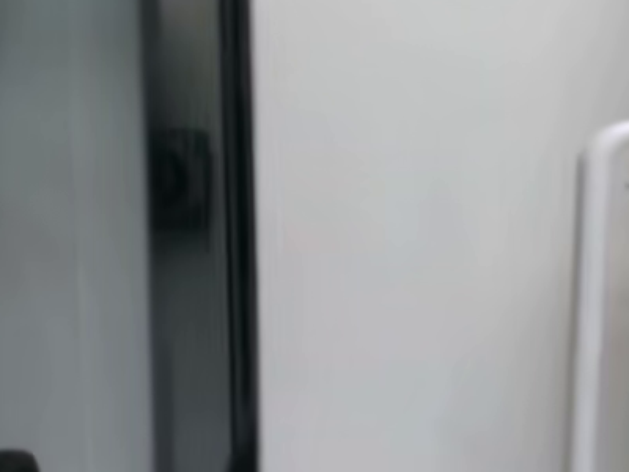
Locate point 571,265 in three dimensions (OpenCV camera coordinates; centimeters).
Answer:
(7.3, 0.8, 26.9)

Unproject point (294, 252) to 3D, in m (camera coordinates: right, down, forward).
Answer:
(-0.006, 0.005, 0.282)

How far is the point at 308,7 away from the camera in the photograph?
0.894 ft

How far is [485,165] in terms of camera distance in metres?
0.270

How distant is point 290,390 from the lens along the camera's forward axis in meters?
0.288

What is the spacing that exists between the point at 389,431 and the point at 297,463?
0.029 m

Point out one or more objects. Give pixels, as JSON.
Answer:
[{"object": "top-tier handle", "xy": [592, 346]}]

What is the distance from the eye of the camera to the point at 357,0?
0.270 metres

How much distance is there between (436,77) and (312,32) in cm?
3.8

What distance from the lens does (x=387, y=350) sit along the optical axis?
28.2cm

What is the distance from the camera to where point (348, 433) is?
11.30 inches

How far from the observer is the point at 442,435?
0.924 ft

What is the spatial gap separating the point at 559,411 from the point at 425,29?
0.384ft

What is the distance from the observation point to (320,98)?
0.276 metres
